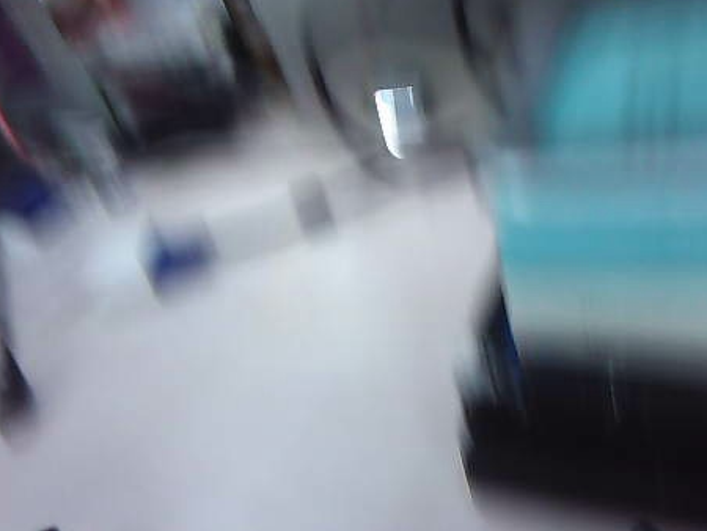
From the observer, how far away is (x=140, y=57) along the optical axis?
2.116 ft

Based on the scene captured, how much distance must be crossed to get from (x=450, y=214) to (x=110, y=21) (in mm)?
415

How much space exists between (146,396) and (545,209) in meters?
0.263

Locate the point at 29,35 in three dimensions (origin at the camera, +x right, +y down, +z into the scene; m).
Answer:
(-0.264, -0.188, 0.613)

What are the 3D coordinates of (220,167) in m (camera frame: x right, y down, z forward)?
(-0.107, -0.080, 0.593)

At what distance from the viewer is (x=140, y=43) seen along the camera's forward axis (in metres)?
0.654

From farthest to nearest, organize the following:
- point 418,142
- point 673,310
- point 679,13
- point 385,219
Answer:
point 418,142
point 385,219
point 679,13
point 673,310

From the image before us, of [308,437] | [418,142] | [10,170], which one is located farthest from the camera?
[10,170]

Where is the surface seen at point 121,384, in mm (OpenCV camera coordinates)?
(-131, 67, 424)

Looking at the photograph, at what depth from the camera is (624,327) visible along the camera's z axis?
0.238 meters

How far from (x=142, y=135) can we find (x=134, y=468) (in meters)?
0.332

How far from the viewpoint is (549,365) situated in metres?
0.256

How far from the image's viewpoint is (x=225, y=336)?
1.389ft

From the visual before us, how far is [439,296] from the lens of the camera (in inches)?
15.03

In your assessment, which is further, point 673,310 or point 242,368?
point 242,368

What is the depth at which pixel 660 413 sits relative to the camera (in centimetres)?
22.8

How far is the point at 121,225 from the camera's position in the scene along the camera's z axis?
577mm

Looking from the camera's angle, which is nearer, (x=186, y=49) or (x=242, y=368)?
(x=242, y=368)

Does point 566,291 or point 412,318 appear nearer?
point 566,291

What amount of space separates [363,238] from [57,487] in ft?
0.698

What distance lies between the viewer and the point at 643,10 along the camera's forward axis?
313 millimetres

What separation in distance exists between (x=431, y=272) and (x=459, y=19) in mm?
161

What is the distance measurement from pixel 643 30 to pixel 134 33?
50.0 cm
